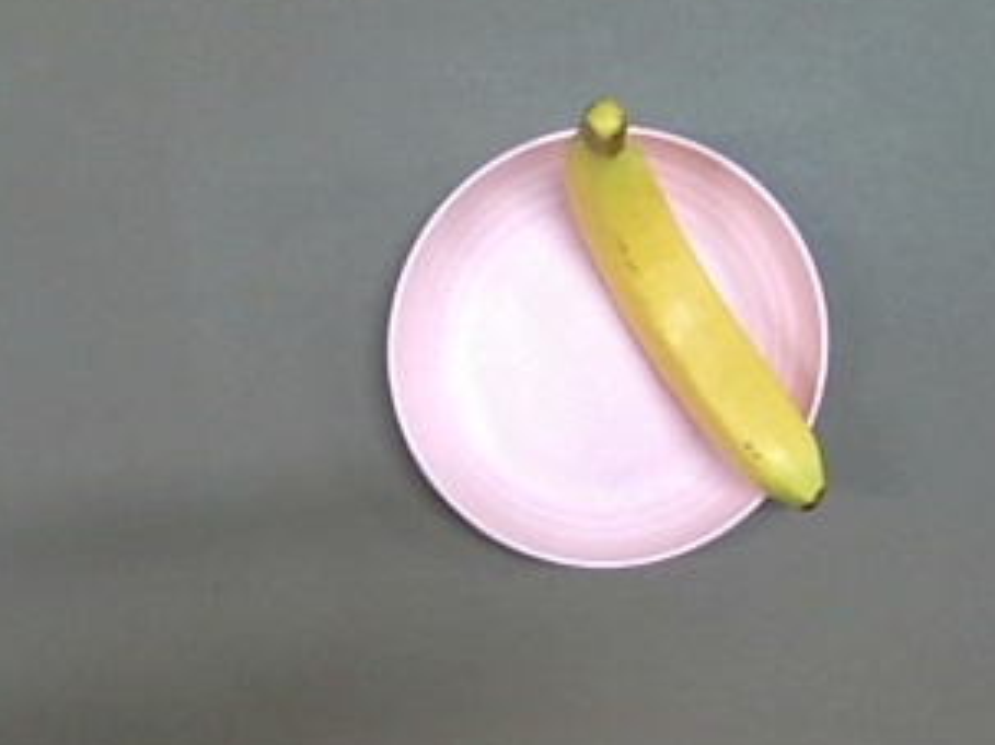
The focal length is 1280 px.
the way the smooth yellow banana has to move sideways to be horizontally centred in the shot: left.
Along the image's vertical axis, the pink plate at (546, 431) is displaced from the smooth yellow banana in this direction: down.
